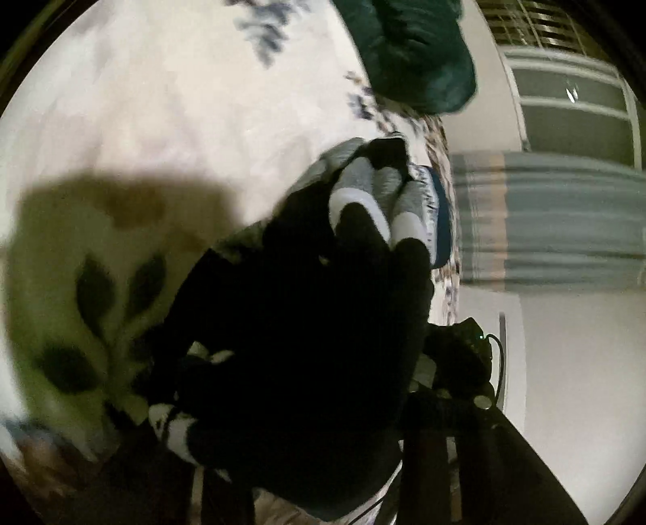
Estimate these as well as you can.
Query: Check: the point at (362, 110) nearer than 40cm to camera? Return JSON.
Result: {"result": true}
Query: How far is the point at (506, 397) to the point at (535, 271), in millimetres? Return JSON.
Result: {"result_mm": 823}
